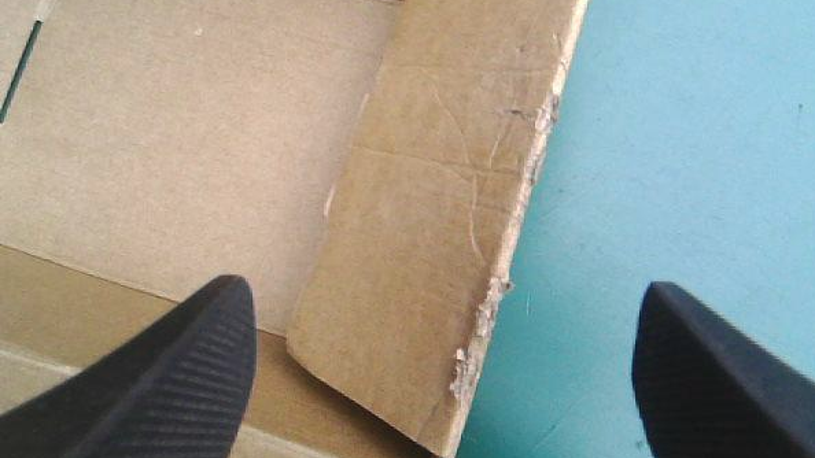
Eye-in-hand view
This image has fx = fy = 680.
From the hand's current position, the box located at (284, 63) is to the left.
The axial distance from the jaws to the box located at (284, 63) is 23.7 cm.
Straight-line range from the fingertips to the smooth teal-green cover located at (711, 166): 24.3 cm.
